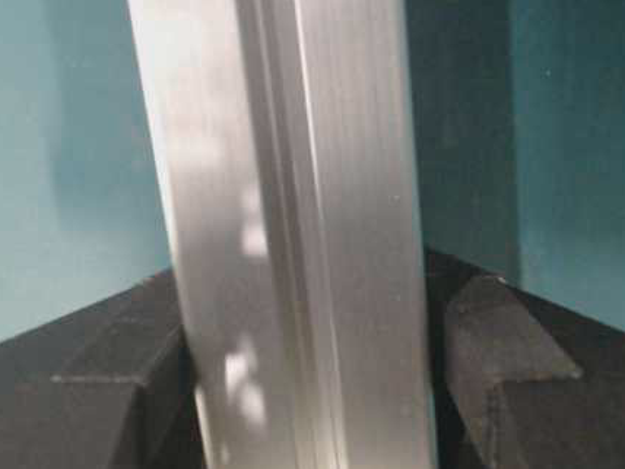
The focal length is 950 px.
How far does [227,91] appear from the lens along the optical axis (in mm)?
112

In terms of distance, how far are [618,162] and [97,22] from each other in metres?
0.089

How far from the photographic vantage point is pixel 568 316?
4.31 inches

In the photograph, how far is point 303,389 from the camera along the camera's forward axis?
4.99 inches

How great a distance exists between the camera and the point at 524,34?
0.498 ft

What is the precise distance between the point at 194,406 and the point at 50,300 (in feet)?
0.207

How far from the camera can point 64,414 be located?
0.279 feet

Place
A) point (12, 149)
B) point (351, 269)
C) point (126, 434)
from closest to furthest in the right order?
point (126, 434), point (351, 269), point (12, 149)

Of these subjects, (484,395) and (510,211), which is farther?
(510,211)

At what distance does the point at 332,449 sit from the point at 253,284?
2.7 cm

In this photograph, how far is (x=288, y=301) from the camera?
0.122 m

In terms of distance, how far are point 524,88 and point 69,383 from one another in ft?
0.310

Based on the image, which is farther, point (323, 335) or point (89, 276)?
point (89, 276)

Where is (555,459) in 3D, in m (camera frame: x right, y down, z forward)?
(0.021, 0.019, 0.081)

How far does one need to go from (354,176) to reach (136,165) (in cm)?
5.6

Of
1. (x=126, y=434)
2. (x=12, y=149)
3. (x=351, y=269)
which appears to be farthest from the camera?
(x=12, y=149)

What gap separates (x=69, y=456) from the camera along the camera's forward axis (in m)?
0.081

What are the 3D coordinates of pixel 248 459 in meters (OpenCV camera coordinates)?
(-0.008, 0.030, 0.127)

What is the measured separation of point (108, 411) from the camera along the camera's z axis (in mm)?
88

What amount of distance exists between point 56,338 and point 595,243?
0.099 m

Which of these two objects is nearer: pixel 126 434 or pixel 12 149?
pixel 126 434

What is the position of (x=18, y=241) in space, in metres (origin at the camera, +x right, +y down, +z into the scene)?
(-0.052, 0.001, 0.166)

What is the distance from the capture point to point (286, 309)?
0.122m
